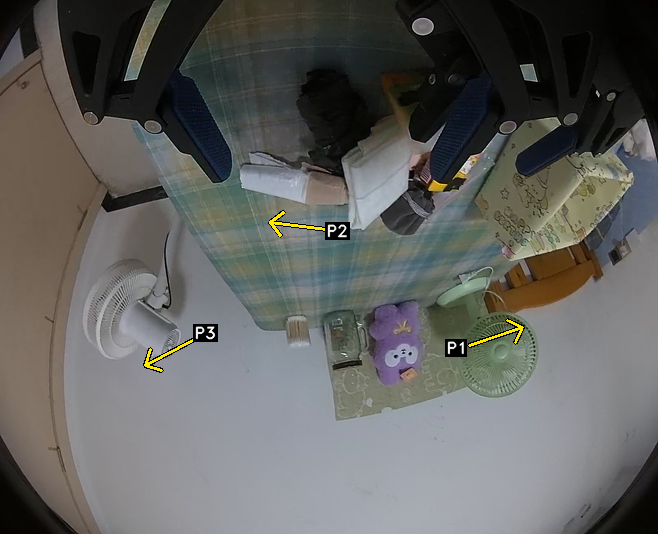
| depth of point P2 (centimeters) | 29 |
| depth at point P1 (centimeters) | 47 |
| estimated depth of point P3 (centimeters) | 59 |
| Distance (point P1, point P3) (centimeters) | 109 |
